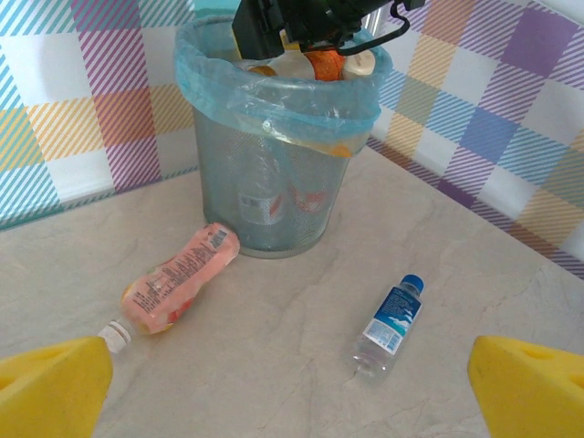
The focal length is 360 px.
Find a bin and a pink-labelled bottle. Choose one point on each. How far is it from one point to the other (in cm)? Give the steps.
Bin: pixel (274, 210), depth ≈ 49.2 cm
Pink-labelled bottle: pixel (178, 278), depth ≈ 42.9 cm
Gap across the image ≈ 14.0 cm
Depth gap = 49.2 - 42.9 = 6.3 cm
Straight-line distance = √(gap across the image² + depth gap²) = √(14.0² + 6.3²) = 15.4 cm
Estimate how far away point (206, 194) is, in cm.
53.6
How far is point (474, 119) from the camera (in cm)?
72.5
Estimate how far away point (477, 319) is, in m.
0.515
